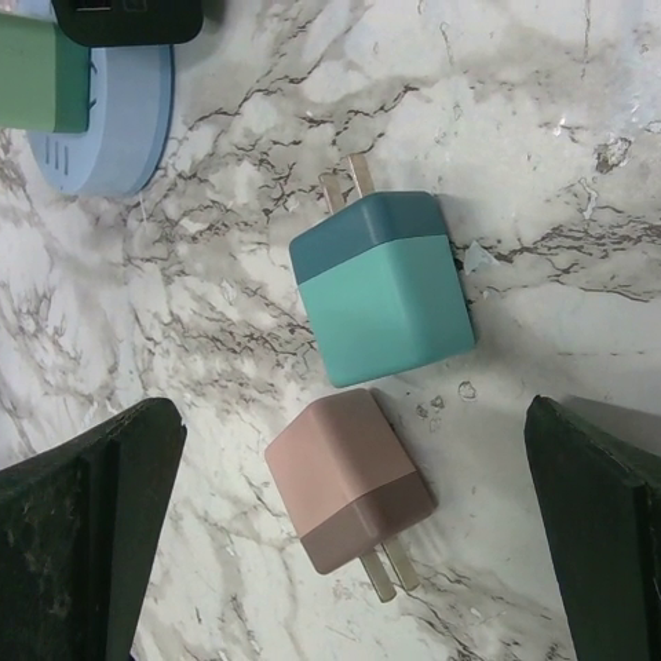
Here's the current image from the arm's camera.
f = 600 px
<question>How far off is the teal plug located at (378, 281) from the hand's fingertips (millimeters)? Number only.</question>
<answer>33</answer>
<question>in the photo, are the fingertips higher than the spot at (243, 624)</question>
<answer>yes</answer>
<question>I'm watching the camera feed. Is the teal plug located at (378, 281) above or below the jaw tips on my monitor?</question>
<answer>above</answer>
